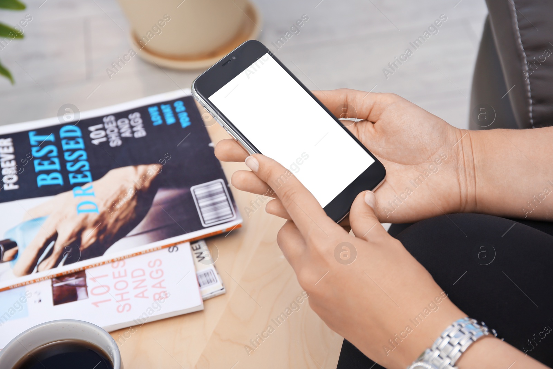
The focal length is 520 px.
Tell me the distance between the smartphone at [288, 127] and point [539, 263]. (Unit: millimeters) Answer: Around 161 mm, point to point.
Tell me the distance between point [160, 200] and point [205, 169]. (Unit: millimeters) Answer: Around 36 mm, point to point.
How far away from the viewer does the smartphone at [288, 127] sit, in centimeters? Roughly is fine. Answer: 33 cm or so.
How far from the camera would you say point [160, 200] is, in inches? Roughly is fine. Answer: Point [160, 200] sits about 13 in away.
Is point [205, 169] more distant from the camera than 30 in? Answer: no
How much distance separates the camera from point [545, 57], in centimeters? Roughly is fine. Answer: Looks like 34 cm.
